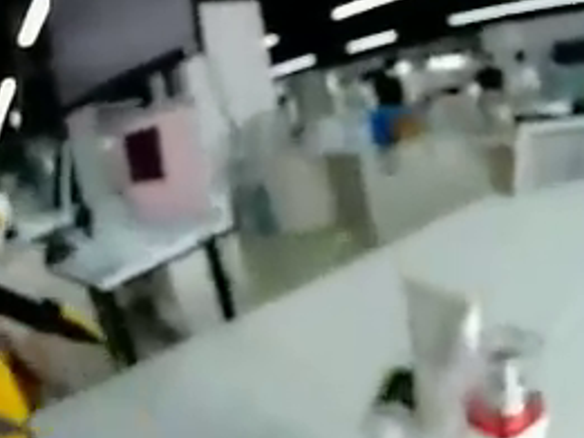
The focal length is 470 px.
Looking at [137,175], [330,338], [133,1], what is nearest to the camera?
[330,338]

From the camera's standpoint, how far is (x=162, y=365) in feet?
2.137

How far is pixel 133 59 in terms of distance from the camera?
2.542ft

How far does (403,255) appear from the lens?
91.5cm

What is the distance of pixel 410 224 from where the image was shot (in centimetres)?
303.2

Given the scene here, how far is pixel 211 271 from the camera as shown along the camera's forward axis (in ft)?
3.410

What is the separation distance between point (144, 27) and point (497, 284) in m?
0.710

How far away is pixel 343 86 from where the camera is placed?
518.8 centimetres

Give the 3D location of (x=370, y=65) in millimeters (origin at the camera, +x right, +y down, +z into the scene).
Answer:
(899, -1792, 5295)

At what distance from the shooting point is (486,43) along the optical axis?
4.642 metres

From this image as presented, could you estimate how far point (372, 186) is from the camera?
3170 millimetres

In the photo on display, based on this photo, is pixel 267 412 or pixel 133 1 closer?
pixel 267 412

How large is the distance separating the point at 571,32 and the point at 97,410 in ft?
17.052

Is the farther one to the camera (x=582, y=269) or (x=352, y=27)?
(x=352, y=27)

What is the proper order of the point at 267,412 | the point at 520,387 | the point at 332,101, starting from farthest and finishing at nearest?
1. the point at 332,101
2. the point at 267,412
3. the point at 520,387

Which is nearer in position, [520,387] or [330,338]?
[520,387]

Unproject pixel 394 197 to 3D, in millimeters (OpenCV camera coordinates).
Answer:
(670, -140, 3052)

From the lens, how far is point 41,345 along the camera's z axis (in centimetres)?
151.8

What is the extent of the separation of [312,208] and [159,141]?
315.6 centimetres

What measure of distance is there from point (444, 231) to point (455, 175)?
183.5 centimetres

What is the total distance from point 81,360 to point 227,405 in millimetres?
1302

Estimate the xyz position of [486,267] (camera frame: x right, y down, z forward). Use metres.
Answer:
(0.327, 0.080, 0.752)

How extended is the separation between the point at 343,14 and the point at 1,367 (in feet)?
18.466
